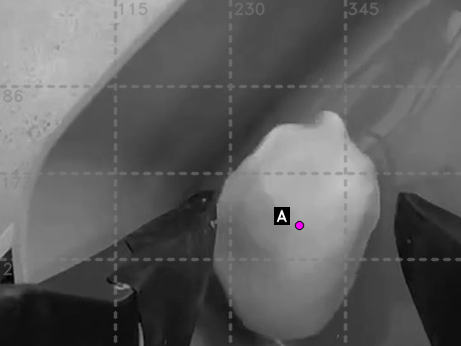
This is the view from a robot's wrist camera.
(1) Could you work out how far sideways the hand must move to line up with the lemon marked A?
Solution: Maybe 2 mm to the left.
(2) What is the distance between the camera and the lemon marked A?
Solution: Close to 102 mm.
